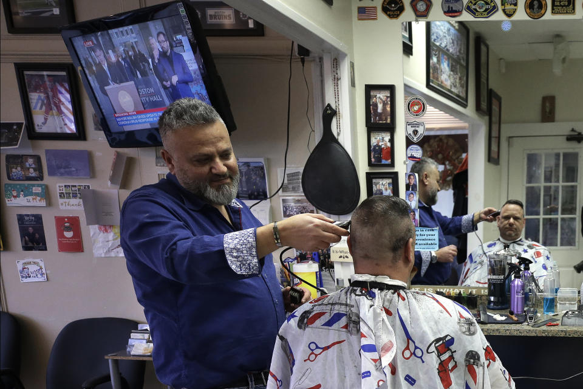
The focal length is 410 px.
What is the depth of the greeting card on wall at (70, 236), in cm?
269.7
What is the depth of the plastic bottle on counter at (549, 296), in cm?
206.6
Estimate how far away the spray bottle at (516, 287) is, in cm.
201.8
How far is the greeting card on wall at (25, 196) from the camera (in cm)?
270.1
